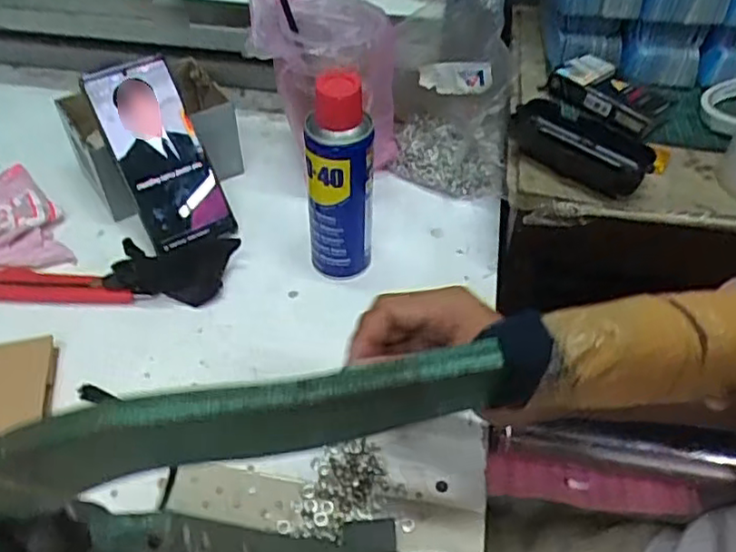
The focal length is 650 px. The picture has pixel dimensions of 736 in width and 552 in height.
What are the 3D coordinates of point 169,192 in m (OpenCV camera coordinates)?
(-0.175, -0.073, 0.570)

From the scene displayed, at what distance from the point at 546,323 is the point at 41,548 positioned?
0.18m

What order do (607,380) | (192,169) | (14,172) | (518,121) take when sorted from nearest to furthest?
(607,380)
(518,121)
(192,169)
(14,172)

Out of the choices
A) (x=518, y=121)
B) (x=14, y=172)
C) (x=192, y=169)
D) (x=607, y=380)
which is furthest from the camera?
(x=14, y=172)

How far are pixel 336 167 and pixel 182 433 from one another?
0.31 metres

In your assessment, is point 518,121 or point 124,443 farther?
point 518,121

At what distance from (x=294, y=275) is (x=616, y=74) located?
1.100ft

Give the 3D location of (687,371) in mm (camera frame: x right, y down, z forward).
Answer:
(91, 27, 188)

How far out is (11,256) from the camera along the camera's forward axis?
0.57 meters

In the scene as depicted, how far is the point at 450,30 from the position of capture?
0.60 meters

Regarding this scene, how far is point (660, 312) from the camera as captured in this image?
0.19 metres

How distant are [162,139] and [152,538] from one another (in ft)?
1.35

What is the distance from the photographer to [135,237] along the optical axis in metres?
0.56

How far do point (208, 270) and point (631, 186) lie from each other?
0.34 metres

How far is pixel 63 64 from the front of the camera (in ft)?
2.72

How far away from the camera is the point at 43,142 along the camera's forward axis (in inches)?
28.18

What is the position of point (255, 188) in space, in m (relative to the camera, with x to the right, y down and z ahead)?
(-0.113, -0.088, 0.650)

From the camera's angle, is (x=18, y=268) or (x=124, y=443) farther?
(x=18, y=268)

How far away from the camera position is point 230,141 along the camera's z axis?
2.073 ft

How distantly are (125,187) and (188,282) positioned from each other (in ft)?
0.35

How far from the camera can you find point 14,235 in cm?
57.8

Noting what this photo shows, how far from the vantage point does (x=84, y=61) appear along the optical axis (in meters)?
0.80

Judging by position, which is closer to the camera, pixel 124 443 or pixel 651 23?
pixel 124 443
